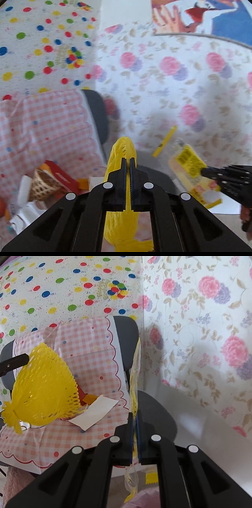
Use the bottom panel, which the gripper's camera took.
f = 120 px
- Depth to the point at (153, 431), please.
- 9.0 centimeters.
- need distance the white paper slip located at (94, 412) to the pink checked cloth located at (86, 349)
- 27.5 centimeters.
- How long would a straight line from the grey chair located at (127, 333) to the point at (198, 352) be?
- 32.6 centimeters.
